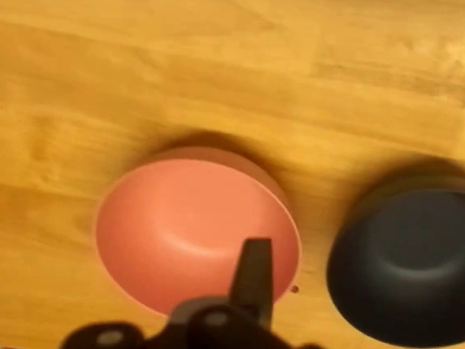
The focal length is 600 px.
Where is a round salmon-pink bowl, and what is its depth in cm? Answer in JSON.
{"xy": [191, 221], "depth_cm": 54.9}
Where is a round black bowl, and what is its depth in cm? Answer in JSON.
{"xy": [431, 270], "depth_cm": 56.8}
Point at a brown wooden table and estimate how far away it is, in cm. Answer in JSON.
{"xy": [122, 39], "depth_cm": 46.5}
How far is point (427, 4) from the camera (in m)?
0.442
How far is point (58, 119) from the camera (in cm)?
50.4
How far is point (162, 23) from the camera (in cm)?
45.8
